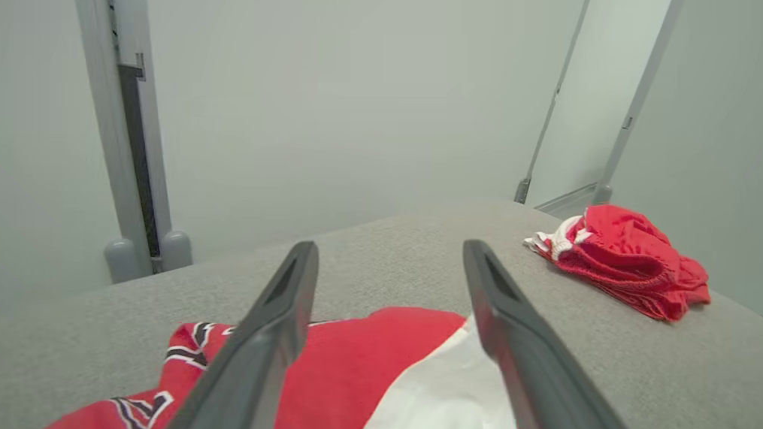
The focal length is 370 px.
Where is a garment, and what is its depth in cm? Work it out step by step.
Location: (607, 247)
Endpoints: (563, 221), (710, 300)
Span in pixels = √((710 − 563)² + (300 − 221)²) = 167 px
True span ≈ 17.0 cm
Depth = focal length × true span ÷ span in pixels = 370 × 17.0 ÷ 167 = 37.7 cm
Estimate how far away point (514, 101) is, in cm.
104.7
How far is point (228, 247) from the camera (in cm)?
67.2
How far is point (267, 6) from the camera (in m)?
0.529
